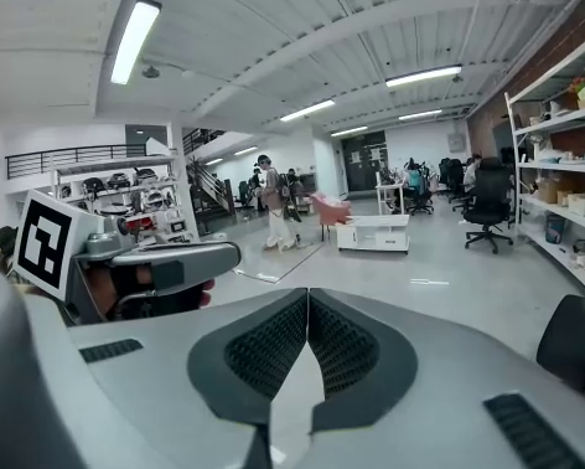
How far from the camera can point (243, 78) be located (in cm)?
215.9

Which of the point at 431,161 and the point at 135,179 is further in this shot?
the point at 431,161

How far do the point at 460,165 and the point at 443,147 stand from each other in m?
1.672

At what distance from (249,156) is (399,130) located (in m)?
4.759

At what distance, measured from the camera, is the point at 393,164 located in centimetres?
496.1

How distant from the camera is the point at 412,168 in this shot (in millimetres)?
3607

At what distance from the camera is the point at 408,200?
412.4 centimetres

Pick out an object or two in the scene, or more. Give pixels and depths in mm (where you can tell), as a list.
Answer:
- person [274, 205]
- pink chair [327, 210]: 3123 mm

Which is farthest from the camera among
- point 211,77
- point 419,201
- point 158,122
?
point 419,201

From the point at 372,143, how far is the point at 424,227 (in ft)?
10.750

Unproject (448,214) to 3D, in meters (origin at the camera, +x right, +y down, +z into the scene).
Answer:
(3.378, -0.323, 3.316)

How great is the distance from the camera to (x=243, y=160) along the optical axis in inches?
222.84

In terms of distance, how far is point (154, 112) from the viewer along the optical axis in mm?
2616

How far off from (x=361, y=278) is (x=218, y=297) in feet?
5.295

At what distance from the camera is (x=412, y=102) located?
12.067ft

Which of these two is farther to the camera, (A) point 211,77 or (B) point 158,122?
(B) point 158,122

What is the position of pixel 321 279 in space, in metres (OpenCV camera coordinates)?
(0.326, 0.523, 2.152)

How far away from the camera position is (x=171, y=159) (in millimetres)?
2772
